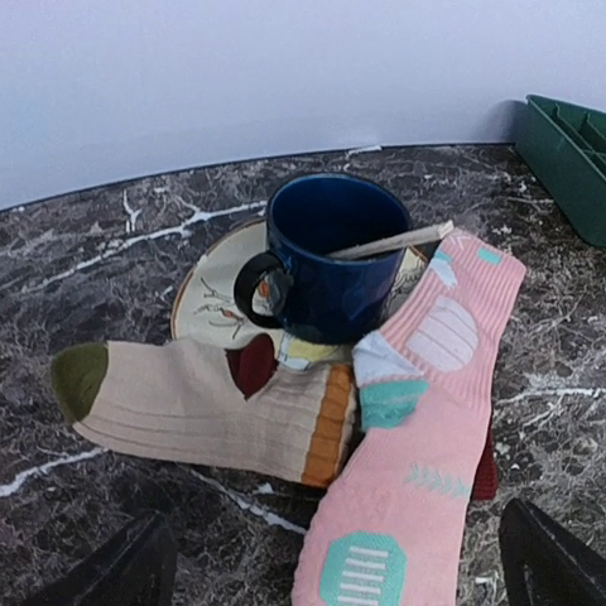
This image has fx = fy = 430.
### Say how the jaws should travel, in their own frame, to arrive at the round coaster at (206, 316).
left 8.9 cm, then down 4.4 cm, then forward 20.8 cm

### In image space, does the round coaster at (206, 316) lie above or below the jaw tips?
above

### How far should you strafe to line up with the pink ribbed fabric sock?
right 2.8 cm

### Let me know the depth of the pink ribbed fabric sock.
approx. 21.2 cm

